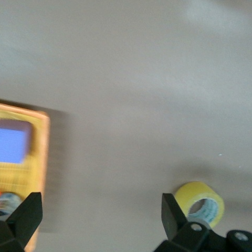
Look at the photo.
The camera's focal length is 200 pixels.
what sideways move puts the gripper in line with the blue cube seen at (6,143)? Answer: 16.9 centimeters to the left
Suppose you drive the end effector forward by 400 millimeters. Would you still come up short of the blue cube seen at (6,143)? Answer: No
